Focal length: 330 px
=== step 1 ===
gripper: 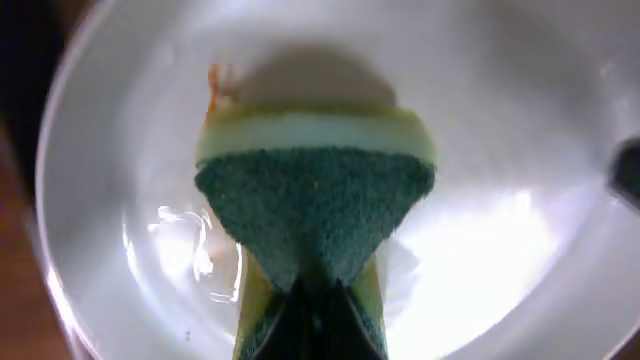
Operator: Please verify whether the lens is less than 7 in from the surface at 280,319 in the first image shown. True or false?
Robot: True.
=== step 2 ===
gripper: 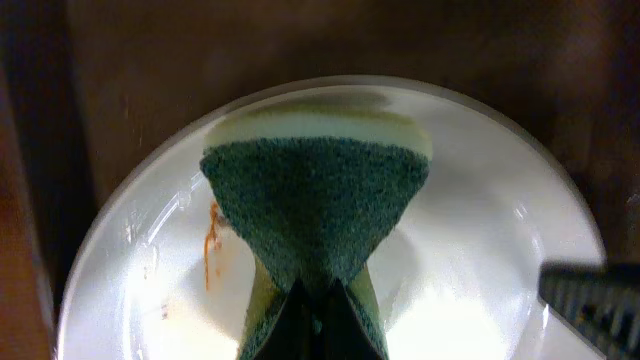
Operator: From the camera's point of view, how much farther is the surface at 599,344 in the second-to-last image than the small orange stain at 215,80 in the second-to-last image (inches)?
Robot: About 2.0 in.
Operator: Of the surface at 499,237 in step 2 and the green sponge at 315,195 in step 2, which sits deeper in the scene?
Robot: The surface at 499,237 in step 2.
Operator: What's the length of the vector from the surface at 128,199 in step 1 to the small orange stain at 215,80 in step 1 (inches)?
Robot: About 1.8 in.
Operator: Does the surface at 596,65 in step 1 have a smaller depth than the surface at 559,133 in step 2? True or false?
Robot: True.
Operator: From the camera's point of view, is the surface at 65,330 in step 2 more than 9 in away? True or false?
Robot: False.
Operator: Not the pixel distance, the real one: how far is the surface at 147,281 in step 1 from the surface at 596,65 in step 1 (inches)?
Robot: About 6.3 in.
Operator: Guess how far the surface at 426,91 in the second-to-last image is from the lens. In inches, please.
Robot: About 3.7 in.
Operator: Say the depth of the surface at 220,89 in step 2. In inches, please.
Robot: About 4.5 in.
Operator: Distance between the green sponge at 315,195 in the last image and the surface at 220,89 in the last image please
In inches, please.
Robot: About 2.4 in.
